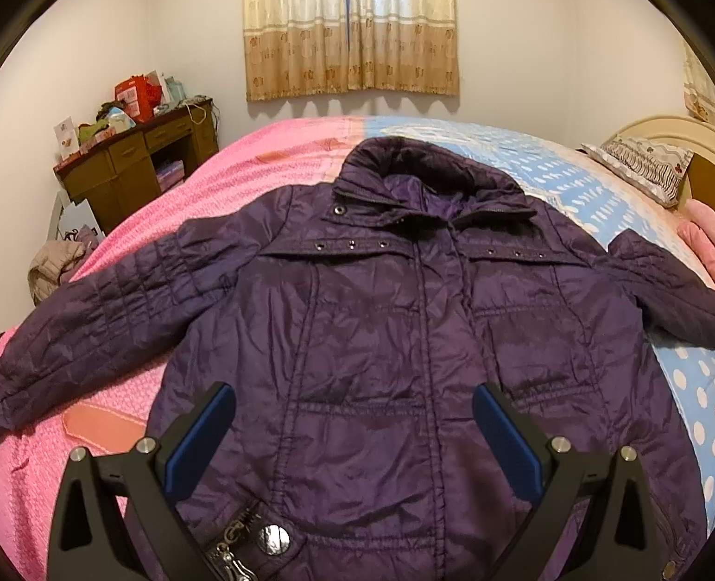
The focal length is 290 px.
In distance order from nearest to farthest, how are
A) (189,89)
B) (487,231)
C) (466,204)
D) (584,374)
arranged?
(584,374)
(487,231)
(466,204)
(189,89)

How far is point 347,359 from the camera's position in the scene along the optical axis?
15.7 cm

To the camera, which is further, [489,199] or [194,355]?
[489,199]

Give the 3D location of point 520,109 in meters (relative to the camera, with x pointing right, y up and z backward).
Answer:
(1.073, 1.198, -1.359)

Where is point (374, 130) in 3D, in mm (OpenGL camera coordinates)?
(49, 444, -702)

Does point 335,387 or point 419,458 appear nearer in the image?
point 419,458

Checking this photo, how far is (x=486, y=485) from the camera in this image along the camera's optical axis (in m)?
0.097

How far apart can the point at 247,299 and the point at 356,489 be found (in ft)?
0.436

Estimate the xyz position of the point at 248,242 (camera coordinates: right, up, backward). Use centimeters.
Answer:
(-9.4, 4.2, -23.1)

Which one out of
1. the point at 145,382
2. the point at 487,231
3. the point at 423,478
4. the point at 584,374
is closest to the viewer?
the point at 423,478

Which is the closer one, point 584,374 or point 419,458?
point 419,458

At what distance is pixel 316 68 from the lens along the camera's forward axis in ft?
4.354

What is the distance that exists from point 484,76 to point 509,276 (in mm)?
1838

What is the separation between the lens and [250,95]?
143.9 centimetres

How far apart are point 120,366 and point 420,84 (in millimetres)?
1852

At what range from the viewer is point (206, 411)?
0.258ft

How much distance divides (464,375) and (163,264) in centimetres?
23.7

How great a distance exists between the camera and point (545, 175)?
493mm

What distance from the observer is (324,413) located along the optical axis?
13.3 centimetres

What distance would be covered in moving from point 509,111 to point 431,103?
1.750ft

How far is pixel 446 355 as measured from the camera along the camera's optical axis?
0.159 meters

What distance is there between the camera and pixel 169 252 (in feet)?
0.662

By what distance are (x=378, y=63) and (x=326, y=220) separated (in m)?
1.649
